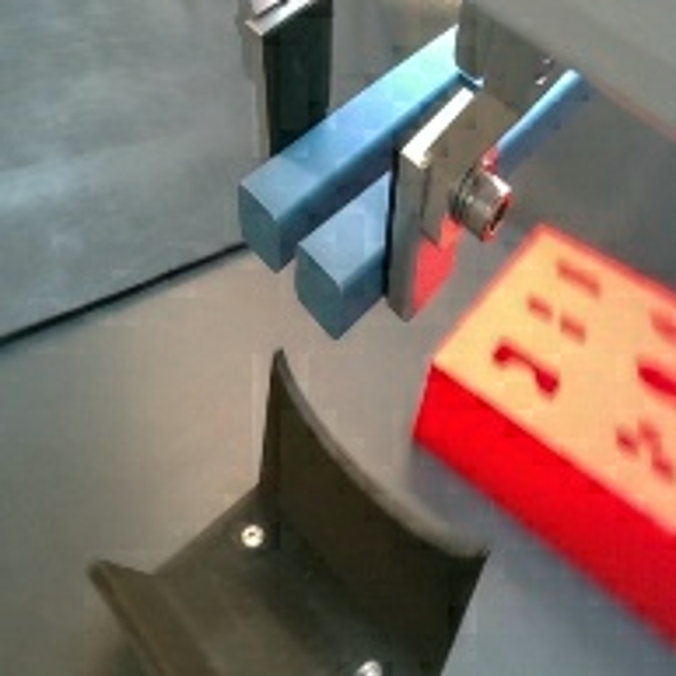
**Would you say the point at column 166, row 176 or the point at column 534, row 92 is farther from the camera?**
the point at column 166, row 176

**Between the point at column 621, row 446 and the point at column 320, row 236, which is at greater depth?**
the point at column 621, row 446

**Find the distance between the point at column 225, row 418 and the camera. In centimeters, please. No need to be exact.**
34 centimeters

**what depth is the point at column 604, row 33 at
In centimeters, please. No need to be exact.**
6 centimeters

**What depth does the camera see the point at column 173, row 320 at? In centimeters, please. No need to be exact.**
39 centimeters

